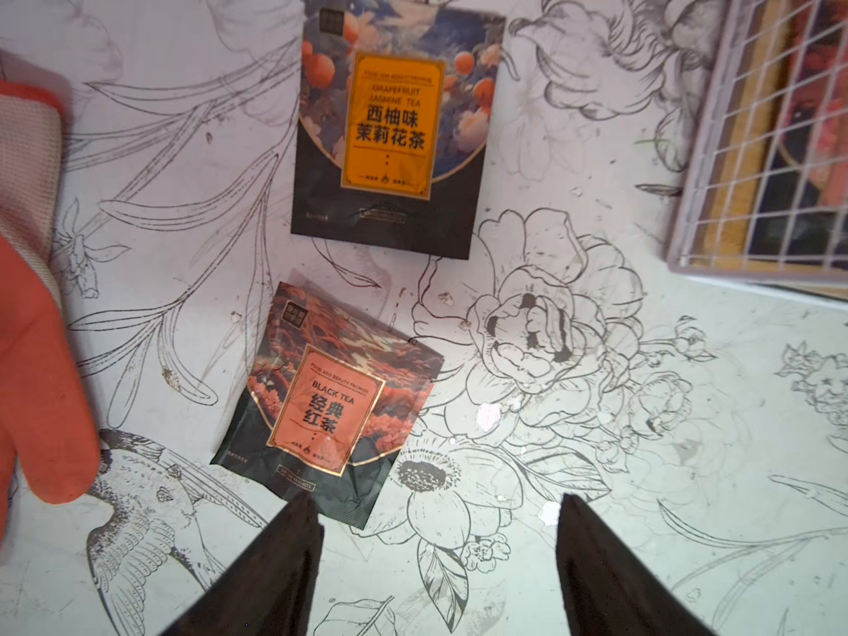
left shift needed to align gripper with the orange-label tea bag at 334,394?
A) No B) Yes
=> B
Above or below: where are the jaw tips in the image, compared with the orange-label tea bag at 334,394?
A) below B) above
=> A
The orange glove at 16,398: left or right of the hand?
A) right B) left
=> B
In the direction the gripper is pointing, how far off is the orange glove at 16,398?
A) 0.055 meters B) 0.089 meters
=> A
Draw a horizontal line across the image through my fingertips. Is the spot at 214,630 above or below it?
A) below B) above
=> A
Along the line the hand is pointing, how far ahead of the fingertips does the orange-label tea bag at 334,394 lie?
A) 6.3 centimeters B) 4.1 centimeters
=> A
